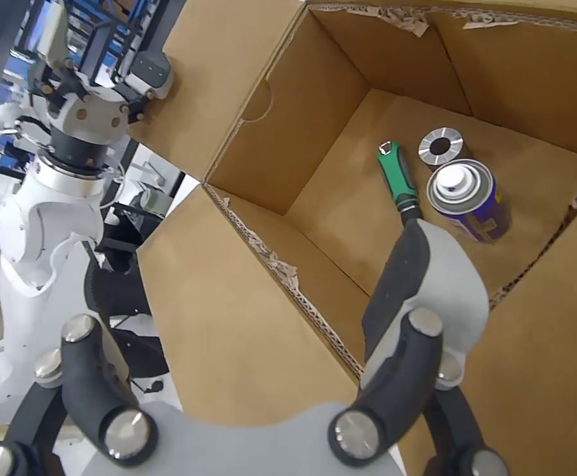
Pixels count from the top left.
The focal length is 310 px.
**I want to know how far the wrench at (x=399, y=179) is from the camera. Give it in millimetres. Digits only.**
345

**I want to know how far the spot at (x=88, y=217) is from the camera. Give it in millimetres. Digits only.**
347

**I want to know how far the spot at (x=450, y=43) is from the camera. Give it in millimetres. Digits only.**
230

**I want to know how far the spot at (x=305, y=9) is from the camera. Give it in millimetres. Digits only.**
312

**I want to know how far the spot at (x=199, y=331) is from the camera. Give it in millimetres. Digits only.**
260

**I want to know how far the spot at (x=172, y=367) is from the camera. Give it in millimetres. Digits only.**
256

